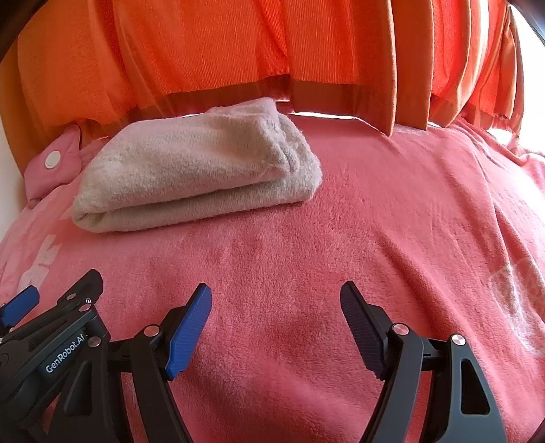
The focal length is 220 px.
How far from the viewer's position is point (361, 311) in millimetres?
83

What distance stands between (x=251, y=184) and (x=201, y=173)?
0.135ft

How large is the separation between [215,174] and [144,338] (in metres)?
0.123

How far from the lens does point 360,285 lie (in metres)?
0.129

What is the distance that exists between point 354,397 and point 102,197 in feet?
0.792

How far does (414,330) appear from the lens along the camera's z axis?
0.333 ft

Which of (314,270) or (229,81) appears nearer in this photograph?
(314,270)

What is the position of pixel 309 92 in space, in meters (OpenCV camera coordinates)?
(0.066, -0.237, 0.344)

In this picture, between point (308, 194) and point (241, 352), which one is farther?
point (308, 194)

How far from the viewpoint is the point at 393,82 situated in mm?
241

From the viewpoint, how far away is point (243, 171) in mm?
157

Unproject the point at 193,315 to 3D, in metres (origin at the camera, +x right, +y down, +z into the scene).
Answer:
(-0.036, 0.043, 0.088)

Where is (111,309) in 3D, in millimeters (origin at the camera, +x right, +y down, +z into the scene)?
(-128, 68, 127)

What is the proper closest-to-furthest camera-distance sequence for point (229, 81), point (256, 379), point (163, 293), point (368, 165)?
point (256, 379) < point (163, 293) < point (368, 165) < point (229, 81)

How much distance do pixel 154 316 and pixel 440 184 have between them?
0.317 m

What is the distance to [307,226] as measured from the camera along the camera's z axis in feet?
0.557

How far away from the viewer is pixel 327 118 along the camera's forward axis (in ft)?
1.190

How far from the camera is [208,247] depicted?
0.163 m

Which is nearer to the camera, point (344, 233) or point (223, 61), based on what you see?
point (344, 233)

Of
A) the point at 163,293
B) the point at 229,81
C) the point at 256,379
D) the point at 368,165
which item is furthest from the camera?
the point at 229,81

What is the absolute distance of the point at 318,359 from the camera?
0.327ft

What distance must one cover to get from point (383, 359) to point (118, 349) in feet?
0.344

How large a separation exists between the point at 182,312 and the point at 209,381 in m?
0.049
